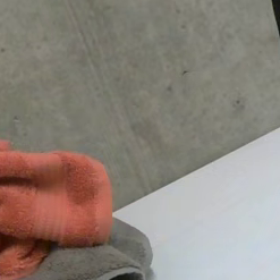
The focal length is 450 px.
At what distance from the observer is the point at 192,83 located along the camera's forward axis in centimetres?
78.3

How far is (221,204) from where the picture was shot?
2.114 feet

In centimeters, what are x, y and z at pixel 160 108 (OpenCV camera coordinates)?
(3.4, -5.6, 77.0)

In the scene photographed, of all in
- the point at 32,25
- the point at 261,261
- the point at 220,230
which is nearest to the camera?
the point at 261,261

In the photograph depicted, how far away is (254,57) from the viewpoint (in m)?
0.817

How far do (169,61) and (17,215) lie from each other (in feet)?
1.574

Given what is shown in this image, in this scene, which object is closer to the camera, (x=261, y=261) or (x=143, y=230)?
(x=261, y=261)

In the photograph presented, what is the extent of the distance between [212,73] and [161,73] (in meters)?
0.097

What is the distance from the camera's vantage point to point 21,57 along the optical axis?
26.71 inches

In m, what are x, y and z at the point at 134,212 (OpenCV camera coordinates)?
(-0.010, 0.115, 0.731)

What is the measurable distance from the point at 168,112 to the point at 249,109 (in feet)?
0.528

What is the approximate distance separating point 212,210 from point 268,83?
12.35 inches

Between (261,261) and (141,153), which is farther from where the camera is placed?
(141,153)

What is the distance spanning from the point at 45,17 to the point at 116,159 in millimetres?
261

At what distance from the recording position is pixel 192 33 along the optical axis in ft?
2.525

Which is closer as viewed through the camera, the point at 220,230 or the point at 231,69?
the point at 220,230

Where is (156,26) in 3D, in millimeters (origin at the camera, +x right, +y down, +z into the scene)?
(29, -193, 746)

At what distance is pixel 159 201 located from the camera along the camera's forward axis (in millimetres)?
734

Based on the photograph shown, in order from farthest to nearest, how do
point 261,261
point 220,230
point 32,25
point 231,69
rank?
point 231,69
point 32,25
point 220,230
point 261,261

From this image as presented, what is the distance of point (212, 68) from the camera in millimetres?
792

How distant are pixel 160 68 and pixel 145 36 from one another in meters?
0.060

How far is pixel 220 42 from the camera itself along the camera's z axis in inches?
31.10

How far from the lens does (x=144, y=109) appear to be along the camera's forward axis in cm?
76.1
